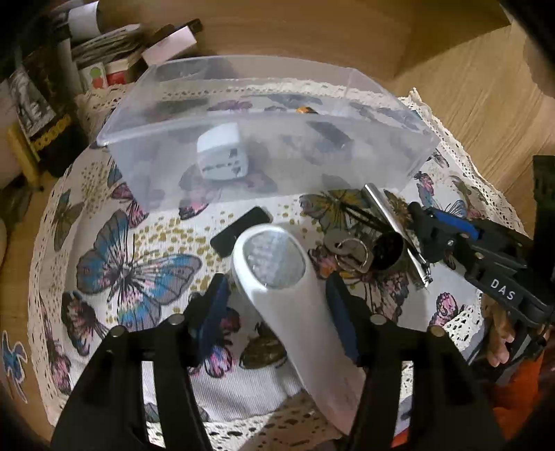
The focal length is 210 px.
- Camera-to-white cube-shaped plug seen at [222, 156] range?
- From where the picture was taken, the white cube-shaped plug seen at [222, 156] is about 11.8 cm away.
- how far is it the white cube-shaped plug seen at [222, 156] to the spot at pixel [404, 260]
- The distance from the white cube-shaped plug seen at [222, 156] to the spot at pixel [404, 260] is 15.4 cm.
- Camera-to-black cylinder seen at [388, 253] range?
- Seen from the camera, the black cylinder seen at [388, 253] lies at a depth of 14.1 cm.
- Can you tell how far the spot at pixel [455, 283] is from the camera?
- The distance from the camera to the spot at pixel [455, 283] is 14.9 cm.
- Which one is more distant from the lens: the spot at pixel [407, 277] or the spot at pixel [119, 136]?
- Between the spot at pixel [407, 277] and the spot at pixel [119, 136], the object deeper in the scene is the spot at pixel [407, 277].
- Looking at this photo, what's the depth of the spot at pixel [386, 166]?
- Seen from the camera, the spot at pixel [386, 166] lies at a depth of 16.7 cm.
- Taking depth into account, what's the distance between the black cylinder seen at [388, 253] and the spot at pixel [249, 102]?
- Straight-line distance, the black cylinder seen at [388, 253] to the spot at pixel [249, 102]: 24.7 cm.
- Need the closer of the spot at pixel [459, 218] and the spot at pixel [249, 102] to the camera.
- Of the spot at pixel [459, 218] and the spot at pixel [249, 102], the one in front from the camera's view is the spot at pixel [459, 218].
